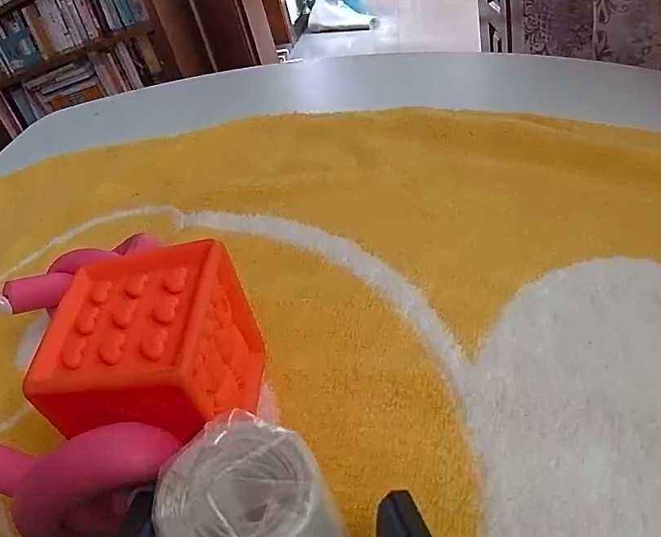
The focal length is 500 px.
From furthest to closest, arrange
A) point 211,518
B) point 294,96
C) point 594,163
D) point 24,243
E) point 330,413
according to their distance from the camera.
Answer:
point 294,96, point 24,243, point 594,163, point 330,413, point 211,518

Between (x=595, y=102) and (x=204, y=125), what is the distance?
0.28 m

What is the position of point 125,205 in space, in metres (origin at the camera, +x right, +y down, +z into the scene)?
(-0.120, -0.041, 0.281)

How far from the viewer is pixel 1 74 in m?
1.39

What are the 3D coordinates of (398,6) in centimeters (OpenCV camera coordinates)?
(49.9, -180.0, 306.8)

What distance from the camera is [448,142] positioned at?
271 millimetres

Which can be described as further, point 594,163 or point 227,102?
point 227,102

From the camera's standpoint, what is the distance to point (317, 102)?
350 mm

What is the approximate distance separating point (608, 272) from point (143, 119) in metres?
0.37

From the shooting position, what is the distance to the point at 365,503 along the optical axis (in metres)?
0.13

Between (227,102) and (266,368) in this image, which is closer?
(266,368)

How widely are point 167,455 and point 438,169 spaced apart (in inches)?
7.71

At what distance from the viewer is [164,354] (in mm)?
118

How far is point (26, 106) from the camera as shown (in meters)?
1.49

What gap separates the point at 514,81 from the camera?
346 millimetres

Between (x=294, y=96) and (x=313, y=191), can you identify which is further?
(x=294, y=96)

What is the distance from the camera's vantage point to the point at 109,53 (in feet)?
4.47

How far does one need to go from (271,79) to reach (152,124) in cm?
10.6

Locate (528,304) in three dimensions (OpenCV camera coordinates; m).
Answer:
(0.073, 0.011, 0.176)

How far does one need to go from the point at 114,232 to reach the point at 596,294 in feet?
0.79

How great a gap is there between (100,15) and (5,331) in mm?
1429

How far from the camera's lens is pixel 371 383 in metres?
0.16

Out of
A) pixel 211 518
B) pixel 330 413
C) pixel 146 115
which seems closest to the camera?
pixel 211 518
